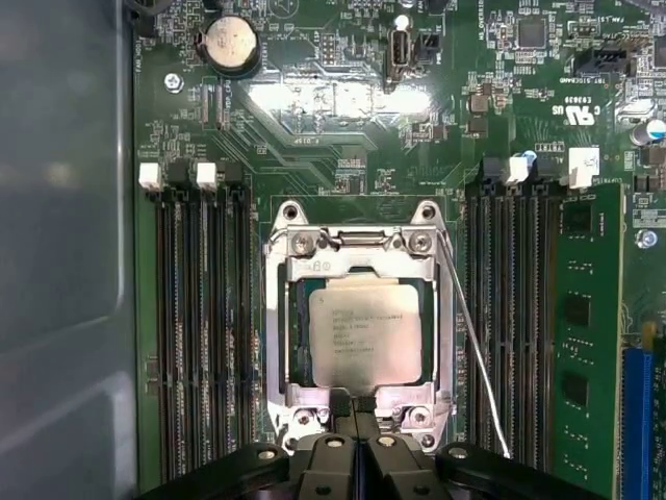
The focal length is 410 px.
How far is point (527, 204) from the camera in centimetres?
16.6

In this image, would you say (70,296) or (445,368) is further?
(445,368)

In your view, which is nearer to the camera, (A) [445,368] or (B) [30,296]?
(B) [30,296]

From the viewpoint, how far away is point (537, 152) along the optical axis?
17.1 centimetres

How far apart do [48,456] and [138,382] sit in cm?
4.7

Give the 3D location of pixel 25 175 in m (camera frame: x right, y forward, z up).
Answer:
(-0.080, 0.108, 0.021)

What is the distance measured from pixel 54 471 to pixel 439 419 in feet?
0.444

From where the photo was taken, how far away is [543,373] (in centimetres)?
16.7

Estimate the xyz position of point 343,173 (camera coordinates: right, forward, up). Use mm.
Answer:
(5, 168, 33)

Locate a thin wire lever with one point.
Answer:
(475, 344)

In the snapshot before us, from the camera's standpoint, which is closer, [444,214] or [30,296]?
[30,296]

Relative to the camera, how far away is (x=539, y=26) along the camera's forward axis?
169mm

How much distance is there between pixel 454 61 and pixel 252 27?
82 millimetres

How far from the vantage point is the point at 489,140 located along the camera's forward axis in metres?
0.170

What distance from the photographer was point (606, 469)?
0.142 meters

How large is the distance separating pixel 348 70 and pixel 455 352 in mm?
123

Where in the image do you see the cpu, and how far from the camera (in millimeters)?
(363,335), 161 millimeters

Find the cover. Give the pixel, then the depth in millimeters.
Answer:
[442, 314], 167 millimeters

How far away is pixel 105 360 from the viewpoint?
0.147 m

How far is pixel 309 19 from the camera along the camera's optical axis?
0.167 m
